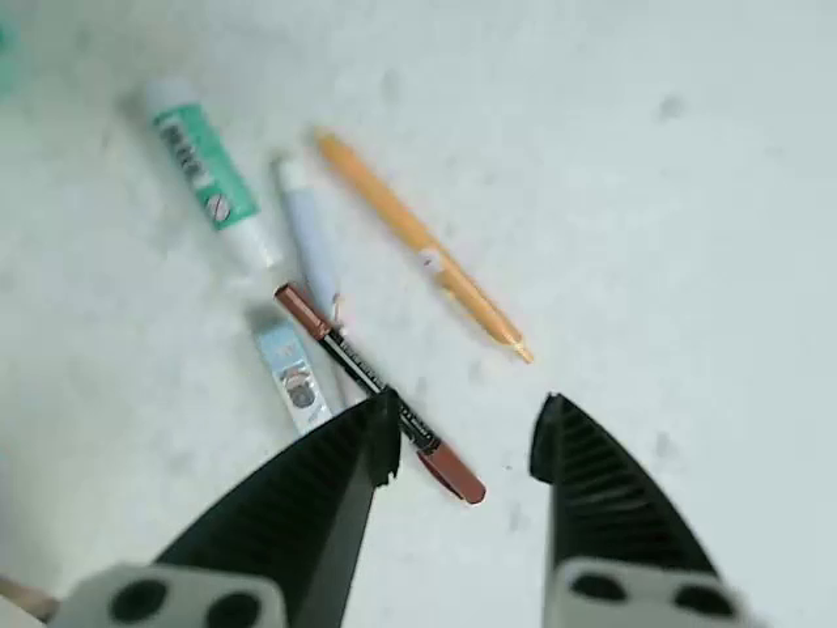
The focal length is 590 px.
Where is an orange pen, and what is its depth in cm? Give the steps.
Pixel: (421, 245)
Edges: (315, 130), (531, 362)
Size in pixels = √((531 - 315)² + (362 - 130)²) = 317 px
Actual size ≈ 15.5 cm
Depth = focal length × actual size / size in pixels = 590 × 15.5 / 317 = 28.8 cm
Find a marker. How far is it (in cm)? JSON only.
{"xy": [357, 366], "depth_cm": 27.5}
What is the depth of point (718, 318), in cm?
34.8
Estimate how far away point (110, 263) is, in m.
0.239
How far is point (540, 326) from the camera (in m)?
0.309
